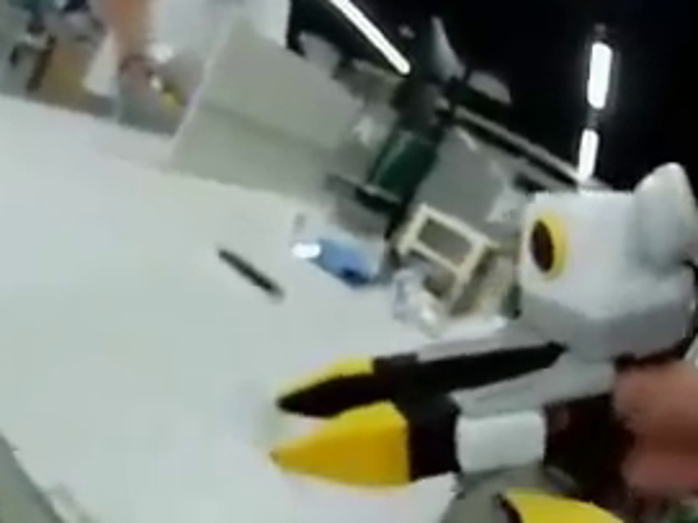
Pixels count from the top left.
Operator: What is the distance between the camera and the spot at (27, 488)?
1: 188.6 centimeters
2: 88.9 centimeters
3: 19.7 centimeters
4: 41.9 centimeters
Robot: 3
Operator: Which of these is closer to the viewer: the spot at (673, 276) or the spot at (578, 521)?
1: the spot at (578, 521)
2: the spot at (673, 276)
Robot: 1
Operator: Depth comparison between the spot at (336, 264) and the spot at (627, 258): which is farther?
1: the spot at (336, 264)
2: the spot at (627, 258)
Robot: 1
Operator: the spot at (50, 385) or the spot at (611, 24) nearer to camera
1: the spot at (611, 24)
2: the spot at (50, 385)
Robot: 2
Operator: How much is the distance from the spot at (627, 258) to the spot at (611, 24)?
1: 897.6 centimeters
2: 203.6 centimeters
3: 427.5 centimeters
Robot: 3
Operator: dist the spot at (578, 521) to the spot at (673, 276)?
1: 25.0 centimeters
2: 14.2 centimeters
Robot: 2
